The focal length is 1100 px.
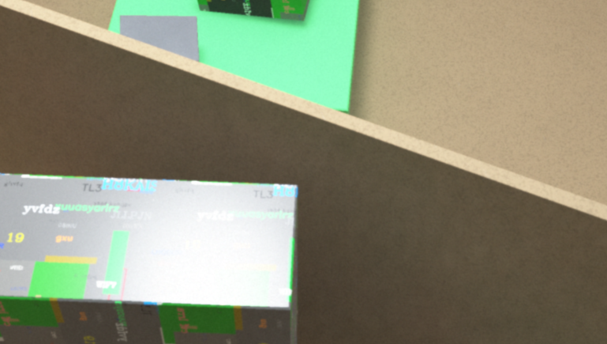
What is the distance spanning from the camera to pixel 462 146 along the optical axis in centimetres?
72.2

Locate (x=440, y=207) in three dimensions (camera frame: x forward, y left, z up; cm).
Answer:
(46.3, -5.8, -1.5)

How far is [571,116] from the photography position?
738 millimetres

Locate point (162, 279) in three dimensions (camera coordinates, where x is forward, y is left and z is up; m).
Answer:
(0.419, 0.054, -0.041)

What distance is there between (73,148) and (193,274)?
6.55 inches

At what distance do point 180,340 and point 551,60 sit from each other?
1.400 ft

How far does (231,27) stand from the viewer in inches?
28.19

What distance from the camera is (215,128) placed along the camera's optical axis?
49.1 centimetres

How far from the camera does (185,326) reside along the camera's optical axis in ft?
1.399

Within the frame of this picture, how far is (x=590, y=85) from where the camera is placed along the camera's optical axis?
0.756m

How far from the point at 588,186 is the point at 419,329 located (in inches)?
8.36

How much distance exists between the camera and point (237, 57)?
0.700 meters

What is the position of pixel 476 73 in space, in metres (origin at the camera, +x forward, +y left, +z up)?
(0.762, -0.120, 0.068)

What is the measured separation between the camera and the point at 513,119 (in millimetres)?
737

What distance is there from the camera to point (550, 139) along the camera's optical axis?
726 mm

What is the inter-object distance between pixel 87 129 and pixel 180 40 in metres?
0.143

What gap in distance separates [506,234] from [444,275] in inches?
2.06
